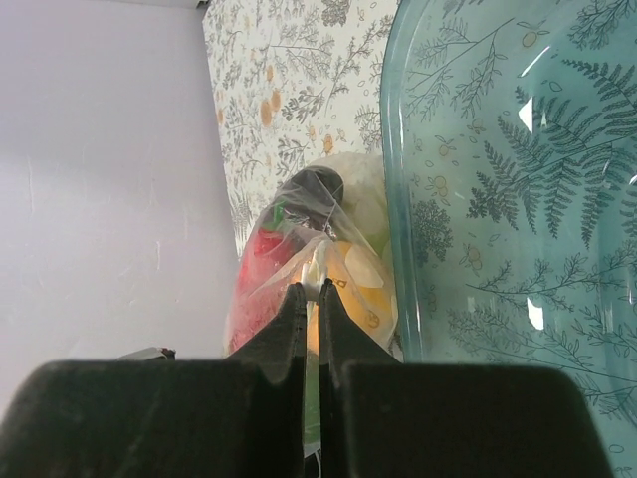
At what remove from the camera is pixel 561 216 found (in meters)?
0.223

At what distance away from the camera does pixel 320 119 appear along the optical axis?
43.3 cm

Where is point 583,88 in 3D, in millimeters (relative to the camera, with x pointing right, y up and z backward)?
(139, 81, -203)

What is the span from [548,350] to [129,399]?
271mm

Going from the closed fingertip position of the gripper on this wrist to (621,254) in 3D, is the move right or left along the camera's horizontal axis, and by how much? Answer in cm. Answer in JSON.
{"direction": "right", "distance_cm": 15.8}

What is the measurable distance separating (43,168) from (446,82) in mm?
682

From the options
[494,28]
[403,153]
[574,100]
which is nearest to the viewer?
[574,100]

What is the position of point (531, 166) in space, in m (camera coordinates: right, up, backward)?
(0.128, 0.046, -0.234)

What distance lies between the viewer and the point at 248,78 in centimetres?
59.4

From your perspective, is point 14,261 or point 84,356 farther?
point 84,356

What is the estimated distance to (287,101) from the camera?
1.626ft

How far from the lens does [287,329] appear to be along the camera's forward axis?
9.7 cm

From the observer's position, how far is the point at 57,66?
667mm

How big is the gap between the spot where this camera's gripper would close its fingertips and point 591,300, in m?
0.169

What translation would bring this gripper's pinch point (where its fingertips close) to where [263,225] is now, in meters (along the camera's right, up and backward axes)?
(-0.034, 0.031, -0.101)

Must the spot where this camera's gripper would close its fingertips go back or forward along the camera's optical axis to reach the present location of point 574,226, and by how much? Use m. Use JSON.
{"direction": "forward", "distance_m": 0.069}

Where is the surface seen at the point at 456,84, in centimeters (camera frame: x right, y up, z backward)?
(9.6, 11.1, -27.1)

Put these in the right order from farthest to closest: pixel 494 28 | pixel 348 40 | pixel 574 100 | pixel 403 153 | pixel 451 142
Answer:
pixel 348 40, pixel 403 153, pixel 451 142, pixel 494 28, pixel 574 100

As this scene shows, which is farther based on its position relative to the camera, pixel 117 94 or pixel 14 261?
pixel 117 94

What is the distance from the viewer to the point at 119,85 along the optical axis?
0.715m

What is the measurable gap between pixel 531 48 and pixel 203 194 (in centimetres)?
67.5

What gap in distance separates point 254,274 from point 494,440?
221mm

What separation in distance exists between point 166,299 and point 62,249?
20.1cm

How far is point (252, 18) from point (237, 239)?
0.391 meters

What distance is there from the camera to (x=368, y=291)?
0.728 feet

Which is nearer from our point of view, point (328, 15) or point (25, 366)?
point (328, 15)

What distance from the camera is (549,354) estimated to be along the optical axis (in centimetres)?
24.3
